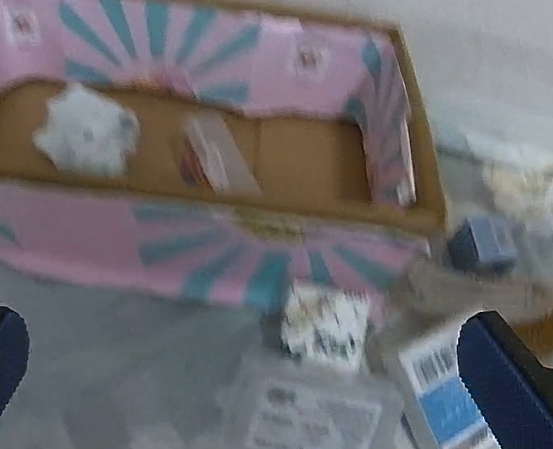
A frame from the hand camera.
- depth reading for point (18,253): 30.4 centimeters
- point (336,425) → point (84,269) length: 18.4 centimeters
- the small blue box @ (480,241) depth (from camera): 34.8 centimeters
- the open cardboard box @ (95,233) distance from lens: 27.3 centimeters
- point (383,308) observed depth: 33.9 centimeters
- depth to the floral cloth @ (79,364): 29.1 centimeters
- the small patterned box @ (323,324) / the floral cloth @ (79,364) distance: 14.9 centimeters
